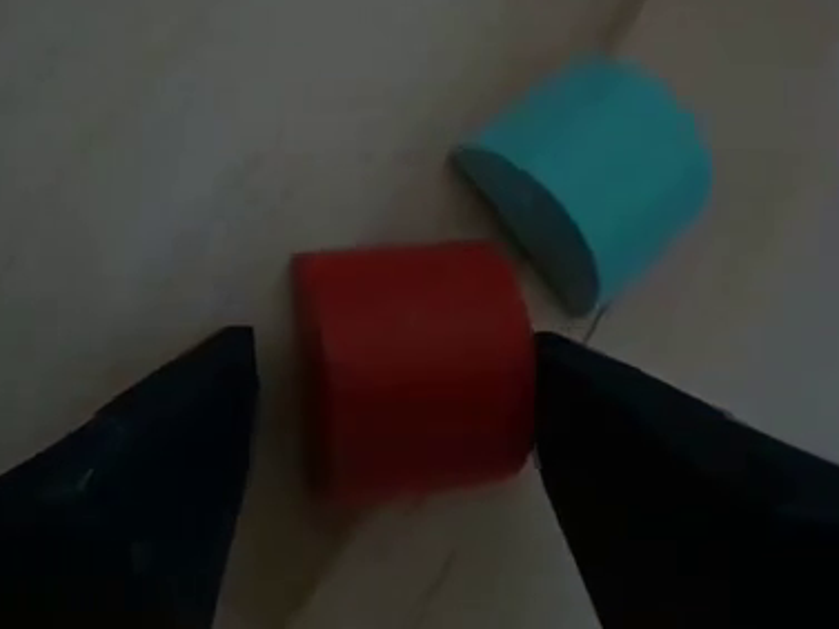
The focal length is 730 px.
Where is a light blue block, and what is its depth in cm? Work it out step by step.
Pixel: (584, 163)
Edges: (515, 237), (683, 109)
Apparent size = sqrt((683 - 515)**2 + (237 - 109)**2) = 211 px
Actual size ~ 3.4 cm
Distance = focal length * actual size / apparent size = 730 * 3.4 / 211 = 11.8 cm
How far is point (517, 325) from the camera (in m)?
0.101
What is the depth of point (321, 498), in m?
0.109
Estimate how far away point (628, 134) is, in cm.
11.6
